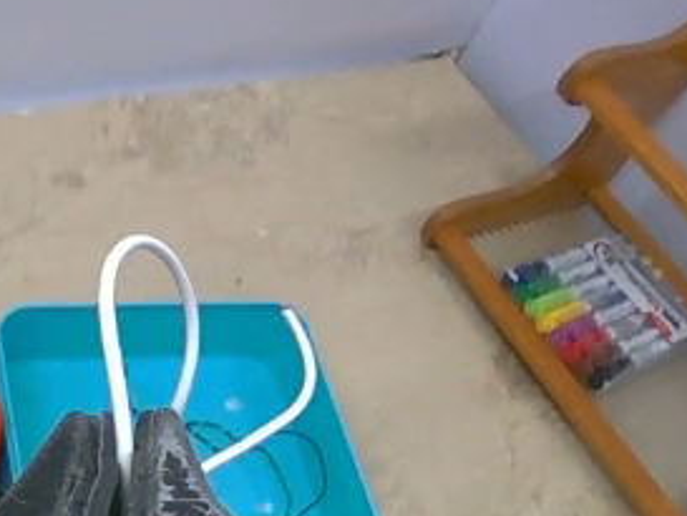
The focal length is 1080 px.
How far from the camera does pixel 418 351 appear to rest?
2.410 feet

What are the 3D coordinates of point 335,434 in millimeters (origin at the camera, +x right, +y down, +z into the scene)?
(-6, 97, 602)

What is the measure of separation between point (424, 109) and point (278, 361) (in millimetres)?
333

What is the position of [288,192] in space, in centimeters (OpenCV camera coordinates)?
(-4.2, -4.7, 78.7)

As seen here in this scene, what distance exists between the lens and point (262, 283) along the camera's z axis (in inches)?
28.31

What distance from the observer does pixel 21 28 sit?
69.2 centimetres

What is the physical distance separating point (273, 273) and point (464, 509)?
0.194 metres

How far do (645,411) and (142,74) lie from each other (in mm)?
425

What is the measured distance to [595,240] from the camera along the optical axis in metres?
0.827

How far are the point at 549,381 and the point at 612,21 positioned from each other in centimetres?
32.6

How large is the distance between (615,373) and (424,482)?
0.536ft

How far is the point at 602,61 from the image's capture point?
2.358 feet

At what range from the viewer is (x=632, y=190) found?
0.902 metres

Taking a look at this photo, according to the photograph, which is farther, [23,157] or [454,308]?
[454,308]

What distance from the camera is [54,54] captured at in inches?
28.61

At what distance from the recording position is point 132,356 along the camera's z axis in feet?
2.062

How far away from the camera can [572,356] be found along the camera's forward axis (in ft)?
2.455

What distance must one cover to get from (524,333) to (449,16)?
332 millimetres

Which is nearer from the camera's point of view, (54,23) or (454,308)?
(54,23)

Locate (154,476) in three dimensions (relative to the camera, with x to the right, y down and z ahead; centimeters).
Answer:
(-2.0, 2.3, 11.1)
